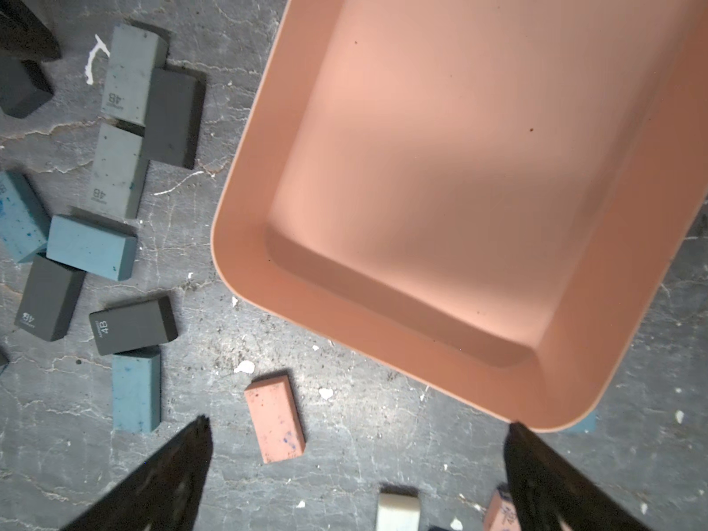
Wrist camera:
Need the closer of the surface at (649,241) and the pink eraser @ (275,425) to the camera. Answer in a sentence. Of the surface at (649,241) and the pink eraser @ (275,425), the lower depth value goes to the surface at (649,241).
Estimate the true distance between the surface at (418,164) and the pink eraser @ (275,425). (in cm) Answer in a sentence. The distance separating the surface at (418,164) and the pink eraser @ (275,425) is roughly 16.2 centimetres.
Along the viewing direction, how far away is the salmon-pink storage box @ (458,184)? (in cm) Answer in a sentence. The z-distance from the camera to the salmon-pink storage box @ (458,184) is 16.2 centimetres.
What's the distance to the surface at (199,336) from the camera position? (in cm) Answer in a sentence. The camera is separated from the surface at (199,336) by 18.5 centimetres.
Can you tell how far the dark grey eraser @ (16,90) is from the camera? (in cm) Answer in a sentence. From the viewpoint of this photo, the dark grey eraser @ (16,90) is 16.7 centimetres away.
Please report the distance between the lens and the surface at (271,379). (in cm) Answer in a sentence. From where the picture was taken, the surface at (271,379) is about 18.4 centimetres away.
